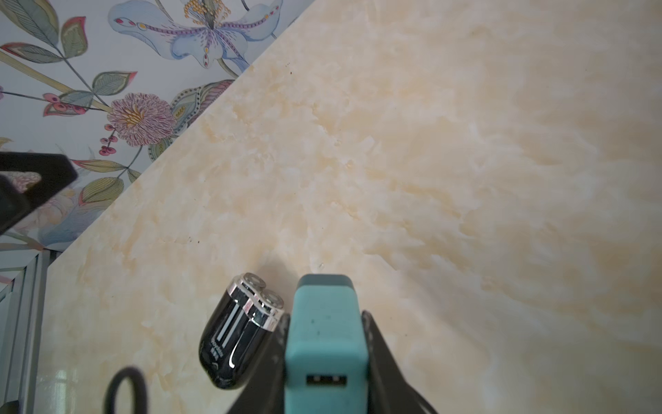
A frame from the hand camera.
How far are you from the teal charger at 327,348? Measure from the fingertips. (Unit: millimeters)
My estimate: 28 millimeters.

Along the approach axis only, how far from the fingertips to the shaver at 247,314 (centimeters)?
Around 5.6 centimeters forward.

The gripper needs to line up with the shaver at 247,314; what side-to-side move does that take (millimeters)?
It comes to 58 millimeters to the left.

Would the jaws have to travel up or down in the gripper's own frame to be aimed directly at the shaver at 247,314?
Go down.

